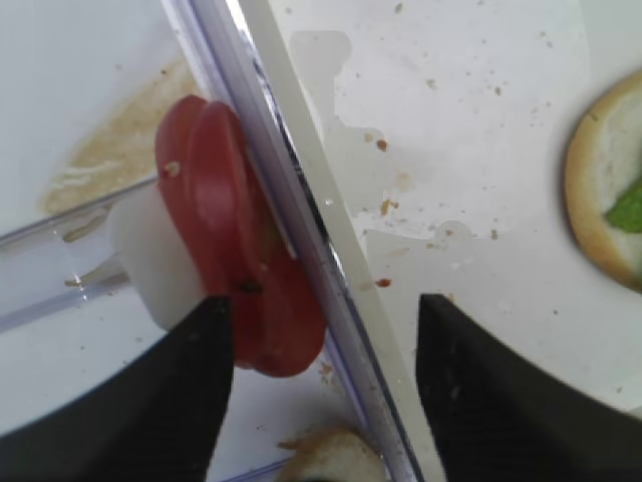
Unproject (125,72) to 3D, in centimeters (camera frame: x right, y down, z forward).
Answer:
(-6.7, -4.9, 16.8)

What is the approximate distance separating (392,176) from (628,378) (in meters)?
0.139

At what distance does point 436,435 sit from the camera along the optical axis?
10.6 cm

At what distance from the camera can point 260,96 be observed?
172 millimetres

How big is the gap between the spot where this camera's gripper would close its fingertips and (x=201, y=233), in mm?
42

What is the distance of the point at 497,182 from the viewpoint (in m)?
0.184

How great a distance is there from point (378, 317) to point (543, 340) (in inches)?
2.76

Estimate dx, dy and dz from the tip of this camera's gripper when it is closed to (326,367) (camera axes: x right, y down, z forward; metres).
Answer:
(0.001, 0.035, 0.086)

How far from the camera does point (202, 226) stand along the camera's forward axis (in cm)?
13.0

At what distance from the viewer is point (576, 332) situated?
0.205m

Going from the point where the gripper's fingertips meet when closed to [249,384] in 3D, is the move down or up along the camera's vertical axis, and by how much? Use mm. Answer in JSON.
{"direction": "down", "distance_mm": 42}

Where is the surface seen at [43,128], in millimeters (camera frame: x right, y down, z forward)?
(-97, -31, 173)

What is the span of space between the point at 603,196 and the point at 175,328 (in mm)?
149

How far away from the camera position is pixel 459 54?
170mm

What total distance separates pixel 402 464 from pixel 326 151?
13.9cm

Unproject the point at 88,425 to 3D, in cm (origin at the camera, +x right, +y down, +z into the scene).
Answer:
(-3.1, 2.8, 6.6)

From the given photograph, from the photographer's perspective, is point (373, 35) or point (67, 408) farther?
point (373, 35)

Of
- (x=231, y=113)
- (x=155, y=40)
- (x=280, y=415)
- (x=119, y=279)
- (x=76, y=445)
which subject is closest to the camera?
(x=76, y=445)

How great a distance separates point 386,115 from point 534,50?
0.054 m

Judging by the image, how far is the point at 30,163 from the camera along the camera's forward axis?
176 millimetres

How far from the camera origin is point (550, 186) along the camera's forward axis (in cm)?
18.5

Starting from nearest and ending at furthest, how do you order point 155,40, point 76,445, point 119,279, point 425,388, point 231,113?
1. point 76,445
2. point 425,388
3. point 231,113
4. point 155,40
5. point 119,279

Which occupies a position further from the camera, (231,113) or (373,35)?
(373,35)

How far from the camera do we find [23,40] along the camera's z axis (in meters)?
0.164

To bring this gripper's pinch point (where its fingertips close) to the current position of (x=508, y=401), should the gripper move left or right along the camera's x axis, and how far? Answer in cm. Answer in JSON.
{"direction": "right", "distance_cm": 2.6}

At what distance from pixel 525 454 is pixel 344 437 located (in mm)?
137

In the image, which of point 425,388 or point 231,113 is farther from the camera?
point 231,113
